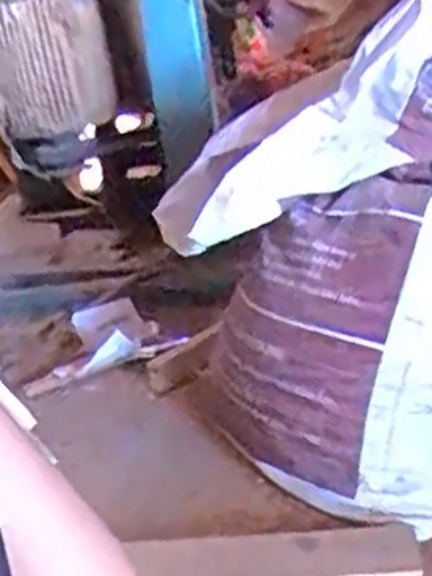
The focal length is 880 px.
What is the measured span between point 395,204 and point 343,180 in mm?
73

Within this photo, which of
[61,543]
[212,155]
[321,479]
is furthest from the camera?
[212,155]

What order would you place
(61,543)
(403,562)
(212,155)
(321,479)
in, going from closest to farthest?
(61,543)
(403,562)
(321,479)
(212,155)

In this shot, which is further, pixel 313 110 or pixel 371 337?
pixel 313 110

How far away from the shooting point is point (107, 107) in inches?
62.40

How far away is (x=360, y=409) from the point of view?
33.67 inches

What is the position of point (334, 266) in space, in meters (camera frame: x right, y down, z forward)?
(0.115, -0.021, 0.853)

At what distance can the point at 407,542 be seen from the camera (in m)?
0.807

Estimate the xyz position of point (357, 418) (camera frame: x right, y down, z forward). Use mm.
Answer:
(140, 129, 860)

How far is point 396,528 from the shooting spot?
82.3 cm

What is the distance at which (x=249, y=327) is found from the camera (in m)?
0.936

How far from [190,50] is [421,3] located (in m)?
0.541

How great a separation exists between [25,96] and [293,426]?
82.0cm

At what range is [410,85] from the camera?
2.798ft

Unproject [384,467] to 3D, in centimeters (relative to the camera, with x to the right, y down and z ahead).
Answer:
(16.4, 17.5, 85.1)

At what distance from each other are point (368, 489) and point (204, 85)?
718 millimetres

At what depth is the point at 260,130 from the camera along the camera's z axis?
3.164ft

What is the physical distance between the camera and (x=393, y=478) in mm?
845

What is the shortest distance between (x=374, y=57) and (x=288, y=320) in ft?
0.897

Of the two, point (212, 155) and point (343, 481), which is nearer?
point (343, 481)

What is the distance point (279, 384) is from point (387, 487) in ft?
0.485

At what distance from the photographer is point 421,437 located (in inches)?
33.60

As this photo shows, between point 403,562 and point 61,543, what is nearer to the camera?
point 61,543
